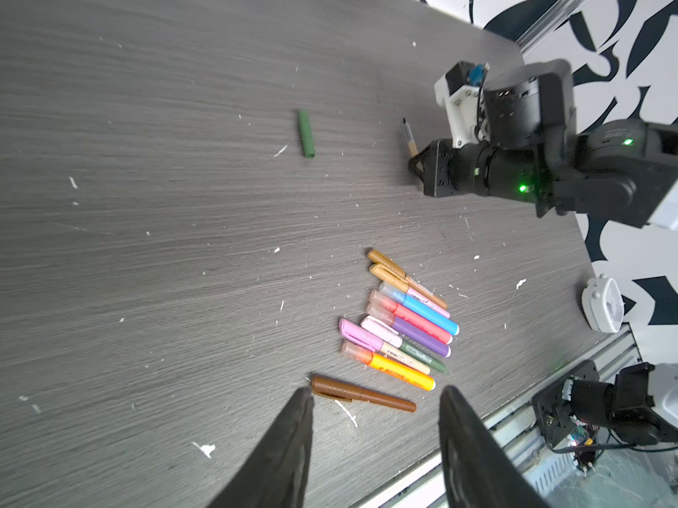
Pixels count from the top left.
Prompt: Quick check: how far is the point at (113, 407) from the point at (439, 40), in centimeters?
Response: around 70.9 cm

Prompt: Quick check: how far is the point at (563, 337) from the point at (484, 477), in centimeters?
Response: around 59.7 cm

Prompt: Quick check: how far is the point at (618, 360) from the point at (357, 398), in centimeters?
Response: around 62.1 cm

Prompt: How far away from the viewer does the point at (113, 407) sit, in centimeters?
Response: around 25.7 cm

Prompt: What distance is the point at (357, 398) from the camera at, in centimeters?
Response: around 31.9 cm

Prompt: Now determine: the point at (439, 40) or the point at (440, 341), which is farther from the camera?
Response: the point at (439, 40)

